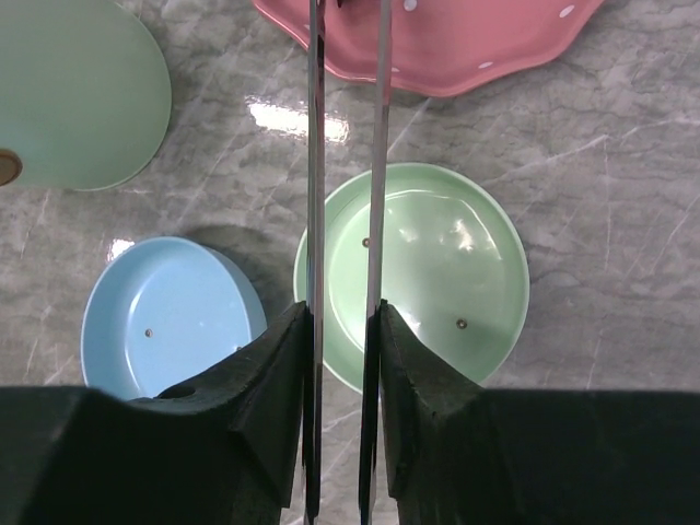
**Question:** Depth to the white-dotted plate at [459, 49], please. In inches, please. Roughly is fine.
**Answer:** roughly 8 in

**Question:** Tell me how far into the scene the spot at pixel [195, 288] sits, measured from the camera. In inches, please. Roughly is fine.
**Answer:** roughly 9 in

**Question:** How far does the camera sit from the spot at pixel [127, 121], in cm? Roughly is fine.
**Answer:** roughly 21 cm

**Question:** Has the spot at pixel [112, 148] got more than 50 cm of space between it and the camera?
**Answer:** no

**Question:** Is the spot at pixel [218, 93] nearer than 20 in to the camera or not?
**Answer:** yes

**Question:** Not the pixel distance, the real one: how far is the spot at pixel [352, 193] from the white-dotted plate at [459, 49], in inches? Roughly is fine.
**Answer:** roughly 3 in

